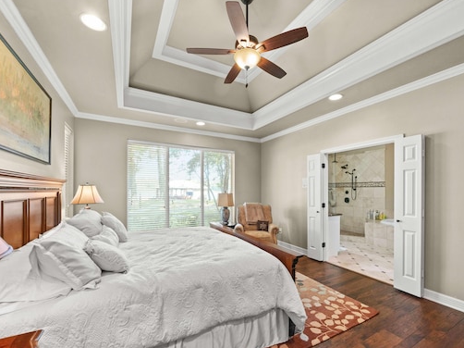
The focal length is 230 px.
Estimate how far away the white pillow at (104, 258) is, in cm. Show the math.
Endpoints: (84, 248), (129, 266)
True size ~ 34.7 cm
Size in the image = sqrt((129 - 84)**2 + (266 - 248)**2) = 48 px
Distance from the camera = focal length * true size / size in the image = 230 * 34.7 / 48 = 166.3 cm
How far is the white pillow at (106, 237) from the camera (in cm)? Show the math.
Endpoints: (92, 237), (119, 245)
True size ~ 27.1 cm
Size in the image = sqrt((119 - 92)**2 + (245 - 237)**2) = 28 px
Distance from the camera = focal length * true size / size in the image = 230 * 27.1 / 28 = 222.6 cm
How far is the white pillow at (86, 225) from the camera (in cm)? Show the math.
Endpoints: (74, 214), (101, 232)
True size ~ 31.6 cm
Size in the image = sqrt((101 - 74)**2 + (232 - 214)**2) = 32 px
Distance from the camera = focal length * true size / size in the image = 230 * 31.6 / 32 = 227.1 cm
